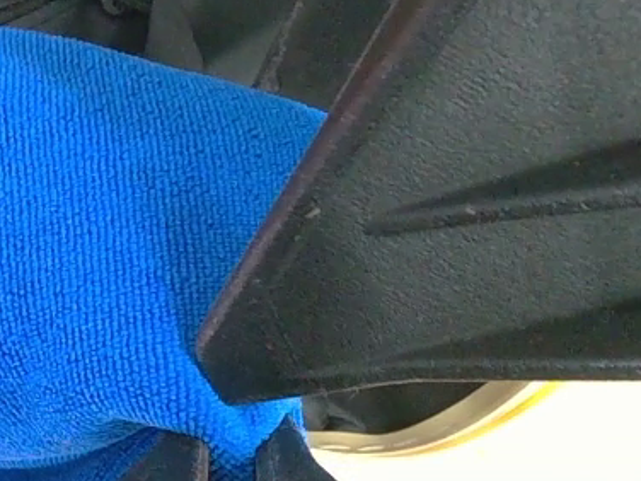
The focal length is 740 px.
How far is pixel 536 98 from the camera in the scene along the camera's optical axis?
8.2 cm

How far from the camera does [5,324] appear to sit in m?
0.108

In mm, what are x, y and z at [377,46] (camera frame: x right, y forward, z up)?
(6, 80, 20)

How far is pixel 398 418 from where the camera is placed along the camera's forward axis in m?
0.219

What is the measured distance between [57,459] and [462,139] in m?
0.084

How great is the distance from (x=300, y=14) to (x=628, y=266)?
0.346 feet

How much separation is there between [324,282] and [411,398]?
14.1 centimetres

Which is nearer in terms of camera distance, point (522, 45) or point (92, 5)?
point (522, 45)

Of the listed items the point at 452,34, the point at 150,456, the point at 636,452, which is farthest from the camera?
the point at 636,452

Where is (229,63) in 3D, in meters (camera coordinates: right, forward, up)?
(-0.035, 0.285, 0.067)

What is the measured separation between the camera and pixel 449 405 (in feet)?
0.721

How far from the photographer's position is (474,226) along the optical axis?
3.54 inches

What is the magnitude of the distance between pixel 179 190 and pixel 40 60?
1.33 inches

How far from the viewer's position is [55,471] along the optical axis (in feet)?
0.400

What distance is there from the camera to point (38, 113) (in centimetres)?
11.6

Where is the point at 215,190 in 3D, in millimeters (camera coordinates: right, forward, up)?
(-16, 114, 8)

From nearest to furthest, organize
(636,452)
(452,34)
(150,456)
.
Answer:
1. (452,34)
2. (150,456)
3. (636,452)

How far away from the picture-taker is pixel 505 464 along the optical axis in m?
0.338

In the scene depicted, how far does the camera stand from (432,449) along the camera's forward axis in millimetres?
204

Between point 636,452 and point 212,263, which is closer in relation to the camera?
point 212,263

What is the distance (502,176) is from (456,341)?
24 mm

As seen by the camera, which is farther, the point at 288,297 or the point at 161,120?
the point at 161,120
